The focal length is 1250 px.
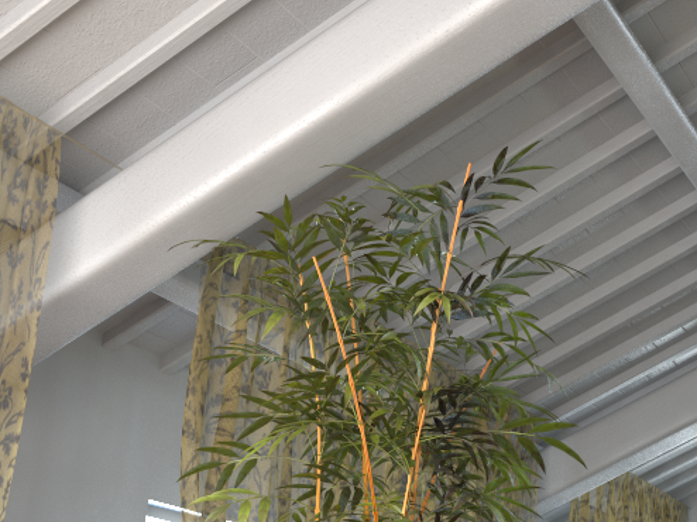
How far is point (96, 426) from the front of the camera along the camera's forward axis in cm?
567

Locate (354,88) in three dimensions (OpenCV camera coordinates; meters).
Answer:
(0.02, -0.55, 4.00)

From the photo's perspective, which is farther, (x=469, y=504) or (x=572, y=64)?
(x=572, y=64)

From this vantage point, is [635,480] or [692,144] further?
[635,480]

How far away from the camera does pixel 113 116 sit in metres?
4.60

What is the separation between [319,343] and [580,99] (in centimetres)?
455

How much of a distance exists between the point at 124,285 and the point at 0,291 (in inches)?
189

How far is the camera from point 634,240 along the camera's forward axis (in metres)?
6.48

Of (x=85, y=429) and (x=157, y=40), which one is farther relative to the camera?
(x=85, y=429)

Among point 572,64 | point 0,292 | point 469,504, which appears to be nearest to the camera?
point 469,504

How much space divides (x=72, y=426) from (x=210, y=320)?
7.92 m

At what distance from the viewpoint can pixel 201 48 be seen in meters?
4.46

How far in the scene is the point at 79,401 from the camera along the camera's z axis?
18.3ft

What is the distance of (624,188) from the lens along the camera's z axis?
6.10 m

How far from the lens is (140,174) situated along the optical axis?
4.36 metres

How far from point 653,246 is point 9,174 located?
15.6ft

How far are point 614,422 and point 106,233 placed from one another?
4393 millimetres

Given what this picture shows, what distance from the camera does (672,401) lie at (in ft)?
25.0

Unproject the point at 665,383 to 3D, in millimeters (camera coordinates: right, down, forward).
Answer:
(2133, 821, 8333)

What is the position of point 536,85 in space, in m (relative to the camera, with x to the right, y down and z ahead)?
(0.79, -0.73, 5.23)

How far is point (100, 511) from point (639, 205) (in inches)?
120

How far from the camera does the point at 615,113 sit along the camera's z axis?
5.58m

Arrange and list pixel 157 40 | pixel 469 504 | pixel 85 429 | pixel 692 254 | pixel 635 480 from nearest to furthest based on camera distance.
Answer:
pixel 469 504
pixel 157 40
pixel 85 429
pixel 692 254
pixel 635 480
